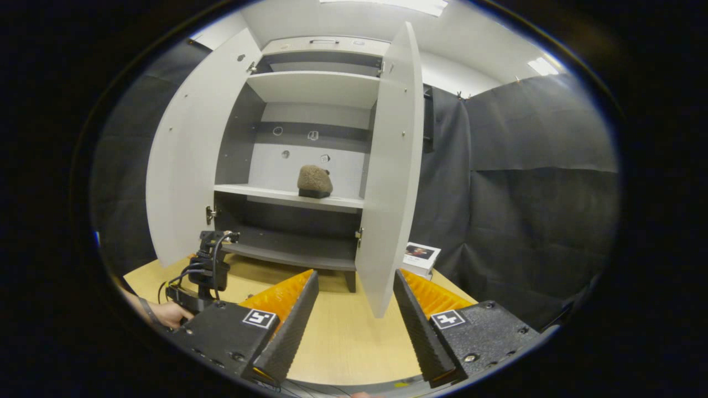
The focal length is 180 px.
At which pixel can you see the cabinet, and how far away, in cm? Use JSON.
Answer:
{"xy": [310, 88], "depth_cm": 50.5}

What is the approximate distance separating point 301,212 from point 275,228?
136 mm

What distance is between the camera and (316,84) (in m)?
0.477

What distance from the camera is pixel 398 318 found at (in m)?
0.357

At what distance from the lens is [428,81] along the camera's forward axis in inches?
38.21

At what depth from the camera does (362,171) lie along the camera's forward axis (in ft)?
2.295

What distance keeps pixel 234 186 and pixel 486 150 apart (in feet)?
4.330

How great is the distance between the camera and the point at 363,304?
1.377 feet

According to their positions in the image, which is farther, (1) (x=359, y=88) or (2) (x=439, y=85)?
(2) (x=439, y=85)

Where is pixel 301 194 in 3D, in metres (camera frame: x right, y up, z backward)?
(-0.129, 0.025, -0.411)

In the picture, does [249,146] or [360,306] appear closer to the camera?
[360,306]

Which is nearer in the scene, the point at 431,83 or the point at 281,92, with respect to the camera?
the point at 281,92

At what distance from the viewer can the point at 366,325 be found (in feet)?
1.080

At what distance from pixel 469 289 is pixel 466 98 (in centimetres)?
165.1

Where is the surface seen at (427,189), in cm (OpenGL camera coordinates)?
(45.2, 10.0, -103.8)

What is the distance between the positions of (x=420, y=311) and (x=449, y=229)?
1.149m

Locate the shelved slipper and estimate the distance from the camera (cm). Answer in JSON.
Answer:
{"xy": [315, 182], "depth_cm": 40.0}

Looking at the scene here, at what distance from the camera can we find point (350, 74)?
42.2 cm

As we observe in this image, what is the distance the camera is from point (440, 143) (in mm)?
1002
